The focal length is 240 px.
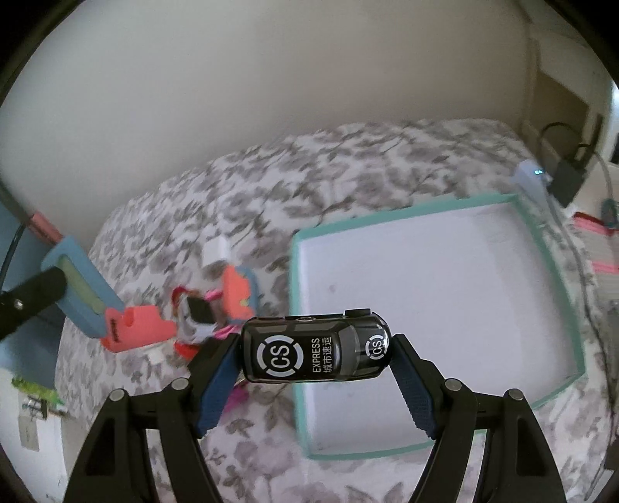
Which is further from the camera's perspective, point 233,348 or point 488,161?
point 488,161

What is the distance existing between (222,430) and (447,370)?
0.788ft

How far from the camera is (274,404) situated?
21.1 cm

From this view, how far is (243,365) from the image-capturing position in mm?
92

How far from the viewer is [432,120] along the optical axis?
1.173 feet

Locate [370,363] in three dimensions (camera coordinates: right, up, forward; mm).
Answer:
(24, -39, 94)

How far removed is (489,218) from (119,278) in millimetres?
681

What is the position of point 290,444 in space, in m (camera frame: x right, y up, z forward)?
(-0.023, -0.166, 0.187)

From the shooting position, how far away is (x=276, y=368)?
9.0cm

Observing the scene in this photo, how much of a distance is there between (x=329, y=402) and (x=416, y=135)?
16.71 inches

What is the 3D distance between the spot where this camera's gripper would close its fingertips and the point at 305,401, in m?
0.105

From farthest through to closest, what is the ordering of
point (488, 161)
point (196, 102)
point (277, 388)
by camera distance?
point (196, 102) → point (488, 161) → point (277, 388)

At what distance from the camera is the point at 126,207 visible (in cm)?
58.6

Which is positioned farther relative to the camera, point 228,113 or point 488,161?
point 228,113

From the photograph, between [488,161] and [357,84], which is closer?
[488,161]

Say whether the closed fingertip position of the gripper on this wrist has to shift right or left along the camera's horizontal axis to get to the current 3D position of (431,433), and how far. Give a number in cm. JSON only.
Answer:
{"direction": "right", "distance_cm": 3.6}

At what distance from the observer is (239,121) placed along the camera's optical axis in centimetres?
44.4

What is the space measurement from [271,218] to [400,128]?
0.293m

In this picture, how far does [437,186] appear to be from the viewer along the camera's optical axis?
0.279 meters

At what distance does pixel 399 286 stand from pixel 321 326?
159 mm

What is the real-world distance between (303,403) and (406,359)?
134 millimetres

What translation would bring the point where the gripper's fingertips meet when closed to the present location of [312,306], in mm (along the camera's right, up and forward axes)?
(-3, 1, 120)

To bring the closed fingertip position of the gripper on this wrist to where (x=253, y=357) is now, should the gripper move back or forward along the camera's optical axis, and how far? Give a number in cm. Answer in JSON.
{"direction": "back", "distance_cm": 3.9}

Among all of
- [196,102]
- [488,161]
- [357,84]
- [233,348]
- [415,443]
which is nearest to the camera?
[233,348]

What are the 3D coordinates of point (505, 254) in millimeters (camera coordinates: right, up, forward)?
(219, 22, 208)

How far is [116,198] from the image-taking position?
0.616 meters

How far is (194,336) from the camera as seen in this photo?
8.49 inches
